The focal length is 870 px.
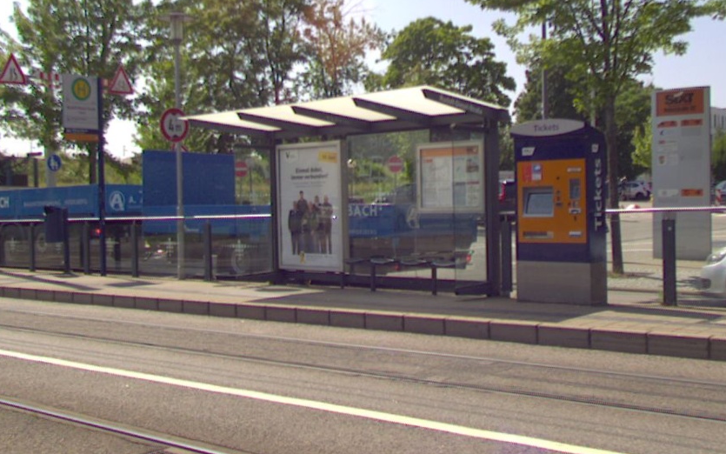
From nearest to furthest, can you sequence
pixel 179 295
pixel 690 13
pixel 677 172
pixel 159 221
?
pixel 179 295 < pixel 690 13 < pixel 159 221 < pixel 677 172

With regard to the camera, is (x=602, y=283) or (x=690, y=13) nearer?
(x=602, y=283)

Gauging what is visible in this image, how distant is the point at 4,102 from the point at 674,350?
22.4 m

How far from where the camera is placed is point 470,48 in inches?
2248

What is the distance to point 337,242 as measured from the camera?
12.4 meters

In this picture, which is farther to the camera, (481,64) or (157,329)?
(481,64)

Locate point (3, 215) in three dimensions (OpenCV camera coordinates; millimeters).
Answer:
(-8539, -271, 20217)

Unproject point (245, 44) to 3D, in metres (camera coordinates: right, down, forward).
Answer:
(-6.92, -10.45, 50.67)

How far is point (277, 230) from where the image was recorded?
13.1m

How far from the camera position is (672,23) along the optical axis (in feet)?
49.6

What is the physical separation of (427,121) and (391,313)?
340cm

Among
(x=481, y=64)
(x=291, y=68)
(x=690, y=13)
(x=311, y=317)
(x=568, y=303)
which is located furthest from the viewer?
(x=481, y=64)

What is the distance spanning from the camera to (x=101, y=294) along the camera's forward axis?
12150mm

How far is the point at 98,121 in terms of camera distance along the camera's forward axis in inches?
619

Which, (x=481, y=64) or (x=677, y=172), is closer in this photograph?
(x=677, y=172)

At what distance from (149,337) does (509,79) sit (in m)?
51.1

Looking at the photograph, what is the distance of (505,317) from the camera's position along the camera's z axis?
26.8 ft

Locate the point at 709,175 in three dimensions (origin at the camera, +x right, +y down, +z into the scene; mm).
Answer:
(7140, -1048, 18236)

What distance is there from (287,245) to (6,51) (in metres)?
13.7

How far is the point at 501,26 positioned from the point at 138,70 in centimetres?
1154

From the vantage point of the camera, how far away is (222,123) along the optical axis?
12.4m

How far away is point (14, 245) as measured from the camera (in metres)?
20.5

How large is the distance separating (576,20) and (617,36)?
76 centimetres
